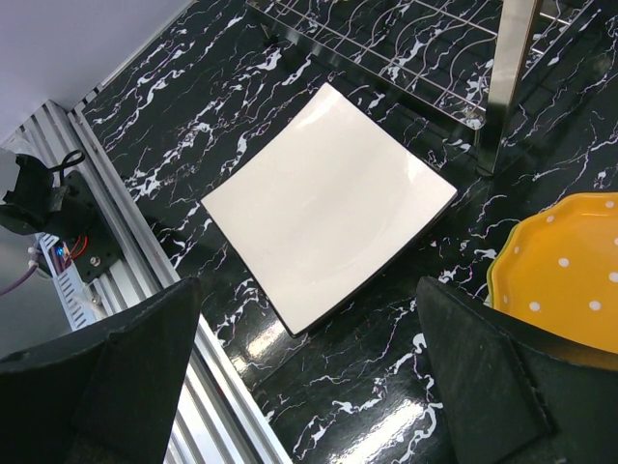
Please report the distance between the lens and the surface at (333, 72).
[A] 84.5 cm [B] 51.2 cm [C] 139.5 cm
[B] 51.2 cm
Estimate the camera's range to the surface at (303, 341).
[A] 11.8 cm [B] 27.2 cm [C] 17.9 cm [D] 41.2 cm
[D] 41.2 cm
distance from camera to the surface at (93, 27)?
[A] 66.9 cm [B] 119.8 cm
[A] 66.9 cm
I need to know if the surface at (102, 278) is closer than 100 cm to the camera.
[A] Yes [B] No
[A] Yes
Need the farther of the surface at (208, 27) and the surface at (389, 139) from the camera.
[A] the surface at (208, 27) [B] the surface at (389, 139)
[A] the surface at (208, 27)
The surface at (394, 343) is how far from the camera?
[A] 38.1 cm [B] 69.1 cm [C] 21.0 cm
[A] 38.1 cm
In three-dimensional space, how far apart are the surface at (394, 343) and the surface at (93, 27)?
[A] 128.6 cm [B] 42.0 cm [C] 73.5 cm
[C] 73.5 cm
